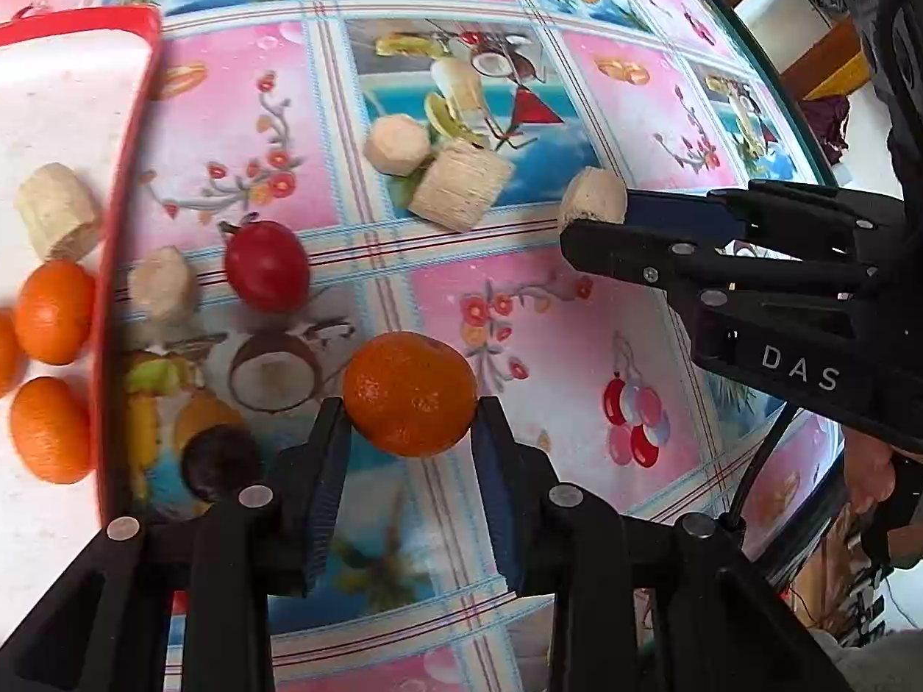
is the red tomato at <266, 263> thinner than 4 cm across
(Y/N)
Y
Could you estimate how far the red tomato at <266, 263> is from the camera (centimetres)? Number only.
14.3
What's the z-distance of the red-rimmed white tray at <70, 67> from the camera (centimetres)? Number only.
16.5
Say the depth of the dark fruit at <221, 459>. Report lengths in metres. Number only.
0.124
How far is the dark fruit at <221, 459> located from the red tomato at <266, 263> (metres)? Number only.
0.065
